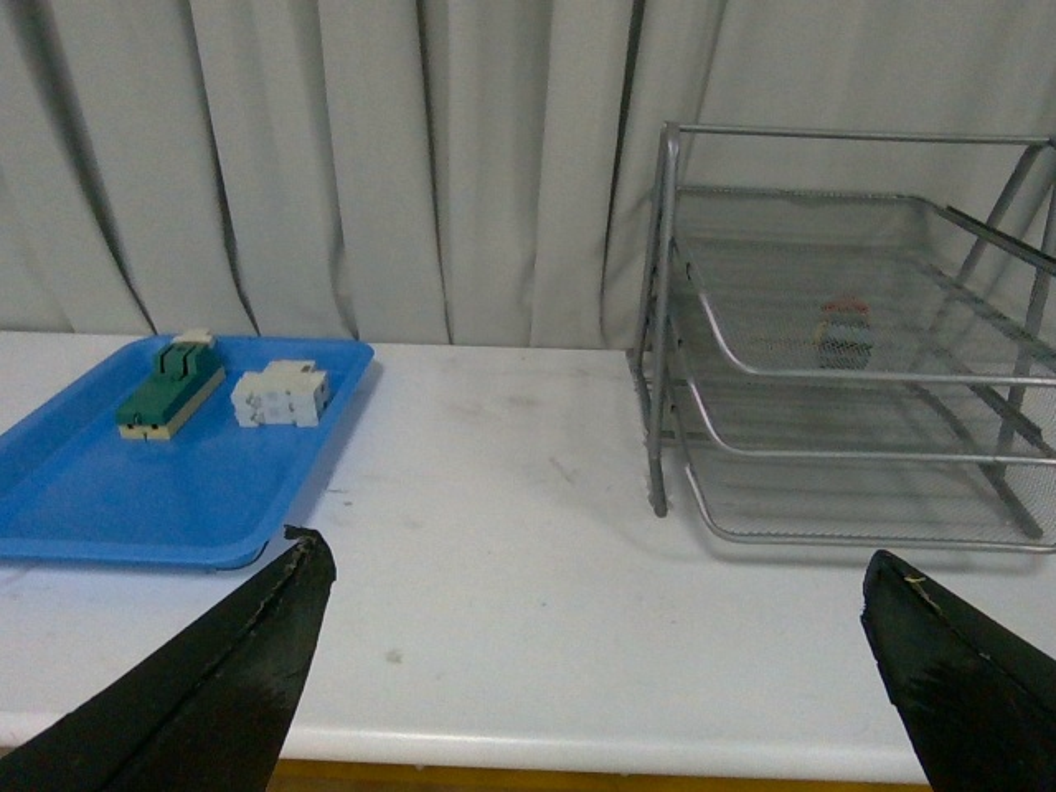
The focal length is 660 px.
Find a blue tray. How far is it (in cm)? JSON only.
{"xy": [155, 485], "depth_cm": 52.5}
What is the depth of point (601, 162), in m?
0.61
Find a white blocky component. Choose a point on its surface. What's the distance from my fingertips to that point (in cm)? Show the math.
Where the fingertips would meet: pixel (585, 544), depth: about 10.2 cm
White blocky component: pixel (287, 391), depth: about 58.4 cm
Forward = object depth - fingertip depth = 58.4 - 10.2 = 48.2 cm
Right of the fingertips: about -22.2 cm
Down from the fingertips: about -3.4 cm
Total distance = sqrt(forward^2 + right^2 + down^2) = sqrt(48.2^2 + (-22.2)^2 + (-3.4)^2) = 53.2 cm
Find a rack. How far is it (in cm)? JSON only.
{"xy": [756, 355], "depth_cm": 38.6}
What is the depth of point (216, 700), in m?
0.07
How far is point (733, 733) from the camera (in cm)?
35.2
